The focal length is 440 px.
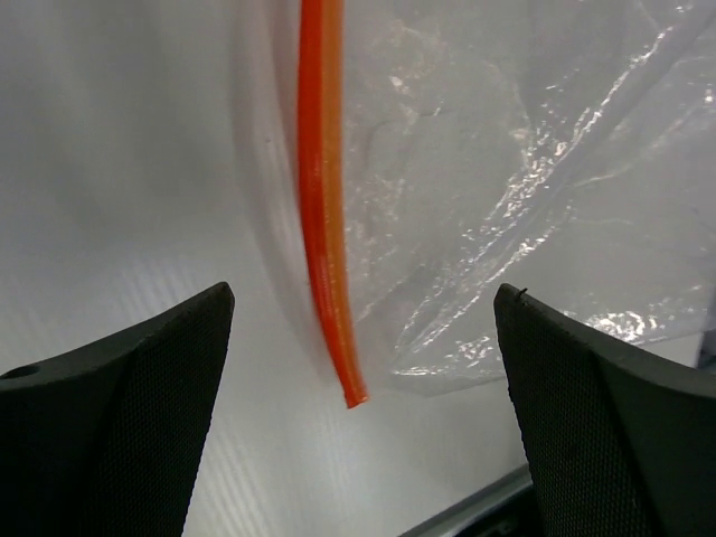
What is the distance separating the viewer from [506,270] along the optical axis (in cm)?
31.9

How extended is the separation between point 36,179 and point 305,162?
0.392ft

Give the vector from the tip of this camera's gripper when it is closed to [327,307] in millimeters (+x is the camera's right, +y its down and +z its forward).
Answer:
(-19, 7, 96)

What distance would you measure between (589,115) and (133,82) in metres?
0.299

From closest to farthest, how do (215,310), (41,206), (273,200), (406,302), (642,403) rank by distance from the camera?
(642,403), (215,310), (41,206), (273,200), (406,302)

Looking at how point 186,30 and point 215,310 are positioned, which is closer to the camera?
point 215,310

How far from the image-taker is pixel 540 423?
4.40 inches

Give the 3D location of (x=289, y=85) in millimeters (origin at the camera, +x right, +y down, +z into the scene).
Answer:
(-38, -91, 219)

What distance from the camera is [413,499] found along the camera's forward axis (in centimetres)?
34.0

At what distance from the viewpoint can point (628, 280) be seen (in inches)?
15.61

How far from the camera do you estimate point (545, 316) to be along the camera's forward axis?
0.374 feet

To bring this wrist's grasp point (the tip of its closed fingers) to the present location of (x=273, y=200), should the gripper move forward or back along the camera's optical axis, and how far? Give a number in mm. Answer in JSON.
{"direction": "forward", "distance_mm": 80}

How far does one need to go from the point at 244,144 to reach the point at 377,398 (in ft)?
0.610

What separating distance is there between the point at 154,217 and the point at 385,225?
0.126 meters

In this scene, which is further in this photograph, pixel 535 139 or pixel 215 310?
pixel 535 139

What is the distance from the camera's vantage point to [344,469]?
0.299m

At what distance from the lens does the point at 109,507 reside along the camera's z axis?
0.080 meters

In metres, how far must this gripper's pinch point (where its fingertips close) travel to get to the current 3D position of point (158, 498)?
0.079

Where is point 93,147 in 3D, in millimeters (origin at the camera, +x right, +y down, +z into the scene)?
(-121, -52, 190)

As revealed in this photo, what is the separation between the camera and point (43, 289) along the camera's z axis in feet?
0.636

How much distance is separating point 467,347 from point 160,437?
25.6cm

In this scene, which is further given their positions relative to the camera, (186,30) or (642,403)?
(186,30)

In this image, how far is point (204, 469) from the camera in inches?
9.87

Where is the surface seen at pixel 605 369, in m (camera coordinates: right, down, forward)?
(0.047, 0.021, 0.083)

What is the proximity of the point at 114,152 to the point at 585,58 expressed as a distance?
304 mm

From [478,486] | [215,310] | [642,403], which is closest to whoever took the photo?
[642,403]

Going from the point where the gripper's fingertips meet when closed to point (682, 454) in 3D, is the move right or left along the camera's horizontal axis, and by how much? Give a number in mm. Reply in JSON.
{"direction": "right", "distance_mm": 48}
